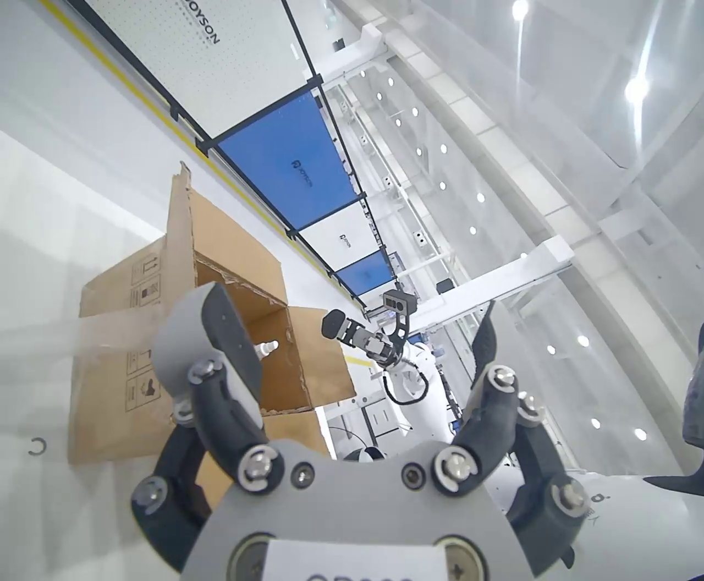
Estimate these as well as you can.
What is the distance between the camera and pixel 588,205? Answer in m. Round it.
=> Close to 4.04 m.
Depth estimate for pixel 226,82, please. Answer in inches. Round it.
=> The depth is 74 in.
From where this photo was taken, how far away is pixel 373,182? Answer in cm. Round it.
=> The depth is 688 cm.
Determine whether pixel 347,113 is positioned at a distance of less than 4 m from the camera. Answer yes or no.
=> No
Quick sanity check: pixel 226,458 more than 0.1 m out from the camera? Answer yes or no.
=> No
